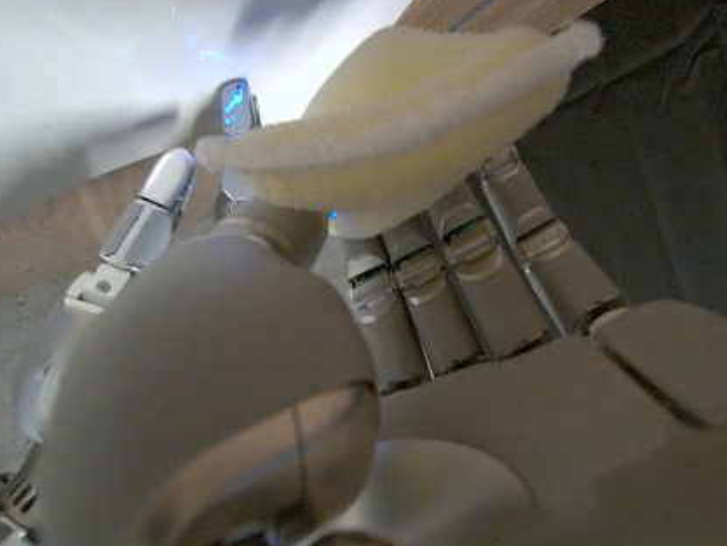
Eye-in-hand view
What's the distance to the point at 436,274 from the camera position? In this image, the depth of the point at 436,274 is roughly 10.6 cm.
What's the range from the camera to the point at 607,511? The point at 607,511 sits 4.8 cm from the camera.
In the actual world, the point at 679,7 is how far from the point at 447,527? The distance from the point at 679,7 to the point at 447,527 is 52.2 cm.
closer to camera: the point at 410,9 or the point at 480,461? Of the point at 410,9 and the point at 480,461, the lower depth value goes to the point at 480,461.
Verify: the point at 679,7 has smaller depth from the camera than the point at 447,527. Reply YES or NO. NO
